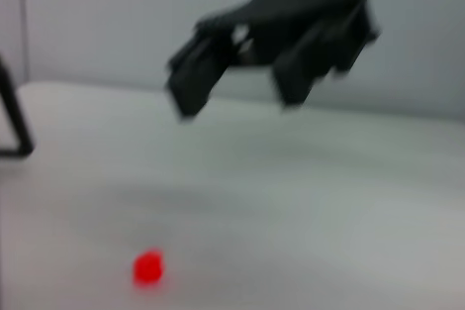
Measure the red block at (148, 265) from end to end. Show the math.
True size ≈ 2.3 cm
Edges: (148, 251), (148, 288)
Size in pixels = 288 − 251 = 37 px
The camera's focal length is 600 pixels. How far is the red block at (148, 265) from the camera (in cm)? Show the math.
Distance = focal length × true size ÷ size in pixels = 600 × 2.3 ÷ 37 = 37.3 cm
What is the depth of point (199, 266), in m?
0.40
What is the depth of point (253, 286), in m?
0.38
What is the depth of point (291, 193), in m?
0.53
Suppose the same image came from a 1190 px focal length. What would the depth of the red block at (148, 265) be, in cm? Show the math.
Distance = focal length × true size ÷ size in pixels = 1190 × 2.3 ÷ 37 = 74.0 cm
